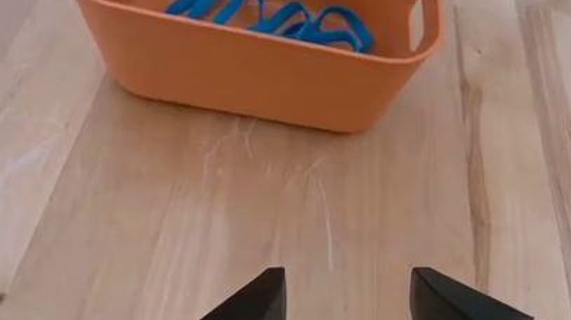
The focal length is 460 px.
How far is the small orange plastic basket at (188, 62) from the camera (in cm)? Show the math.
Actual size ≈ 13.7 cm
Edge pixels: (98, 45), (435, 45)
Size in pixels = 435 - 98 = 337 px
Distance from the camera = focal length * actual size / size in pixels = 460 * 13.7 / 337 = 18.7 cm
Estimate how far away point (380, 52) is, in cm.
24.8
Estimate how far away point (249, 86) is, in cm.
19.3
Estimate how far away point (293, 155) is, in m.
0.218
